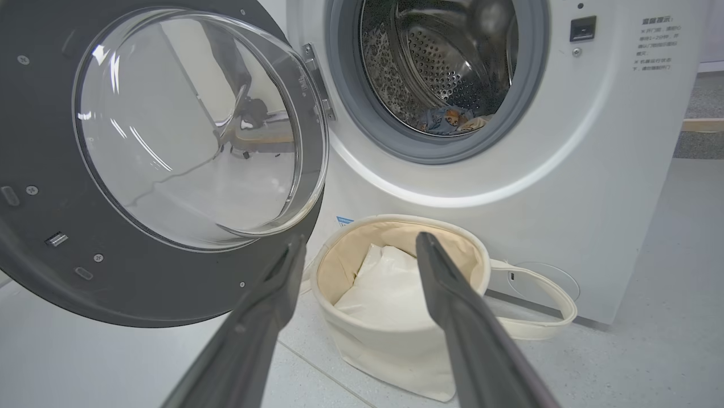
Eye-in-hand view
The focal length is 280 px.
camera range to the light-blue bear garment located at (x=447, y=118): 64.2 cm
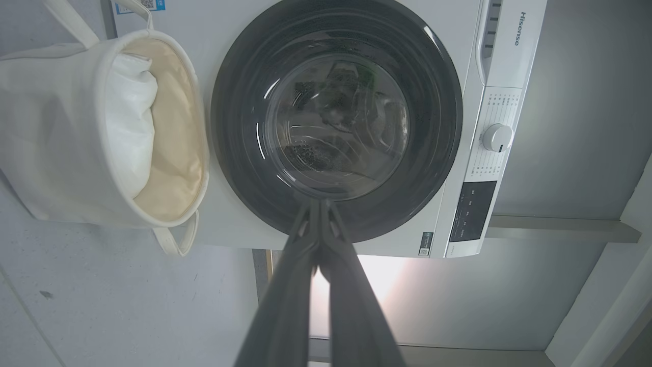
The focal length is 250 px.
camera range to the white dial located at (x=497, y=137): 45.2 cm
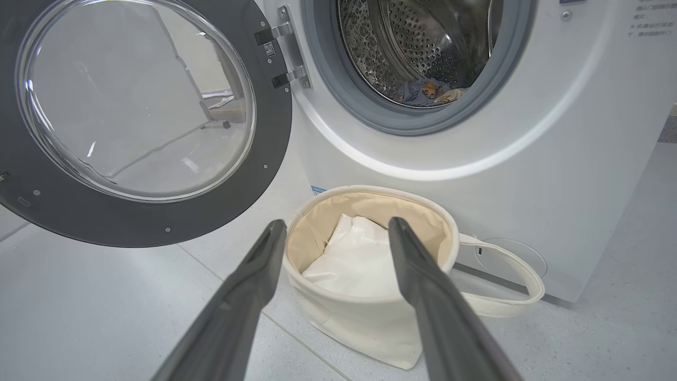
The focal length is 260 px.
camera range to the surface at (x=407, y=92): 62.1 cm
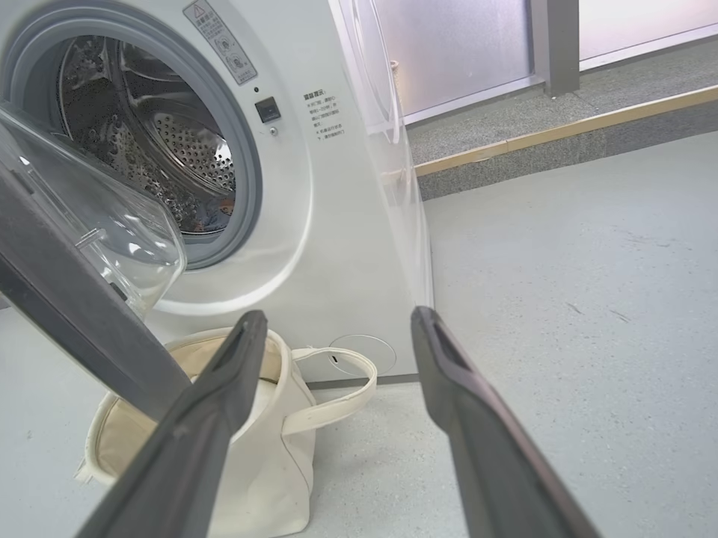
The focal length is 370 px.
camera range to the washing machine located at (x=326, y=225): 45.1 cm
